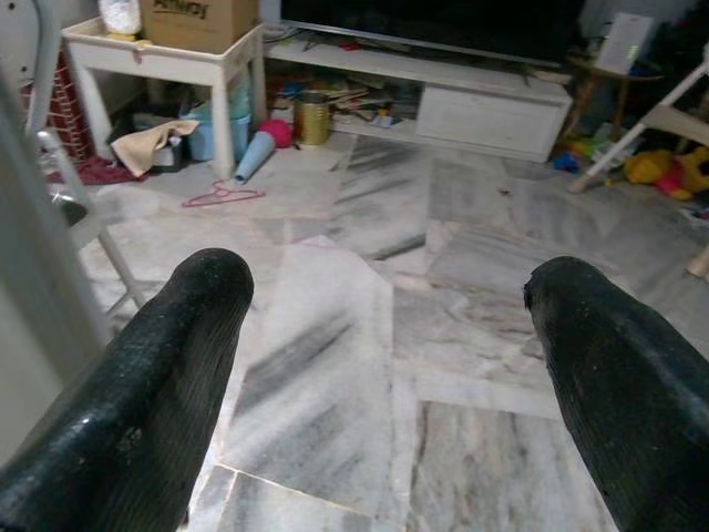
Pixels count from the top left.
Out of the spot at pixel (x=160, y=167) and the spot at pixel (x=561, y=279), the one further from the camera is the spot at pixel (x=160, y=167).
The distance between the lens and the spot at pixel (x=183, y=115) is 1.5m.
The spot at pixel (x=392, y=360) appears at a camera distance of 1.0m.
